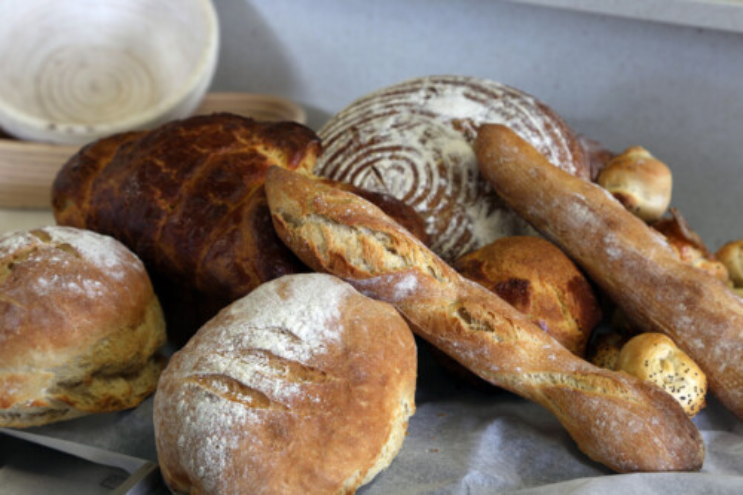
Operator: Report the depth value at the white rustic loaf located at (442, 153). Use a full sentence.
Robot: In this image, the depth of the white rustic loaf located at (442, 153) is roughly 95.6 cm.
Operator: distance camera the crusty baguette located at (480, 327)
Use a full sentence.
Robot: The crusty baguette located at (480, 327) has a depth from the camera of 79.2 cm.
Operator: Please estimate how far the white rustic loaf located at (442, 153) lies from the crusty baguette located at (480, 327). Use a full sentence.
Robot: The distance of the white rustic loaf located at (442, 153) from the crusty baguette located at (480, 327) is about 21.9 cm.
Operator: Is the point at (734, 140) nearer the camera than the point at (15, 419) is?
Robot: No.
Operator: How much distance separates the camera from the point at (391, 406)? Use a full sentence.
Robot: The z-distance from the camera to the point at (391, 406) is 73.4 cm.
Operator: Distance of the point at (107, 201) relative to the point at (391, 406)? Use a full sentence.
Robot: Between the point at (391, 406) and the point at (107, 201), the distance is 32.9 cm.
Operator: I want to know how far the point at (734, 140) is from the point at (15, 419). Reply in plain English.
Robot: Straight-line distance, the point at (734, 140) to the point at (15, 419): 78.9 cm.
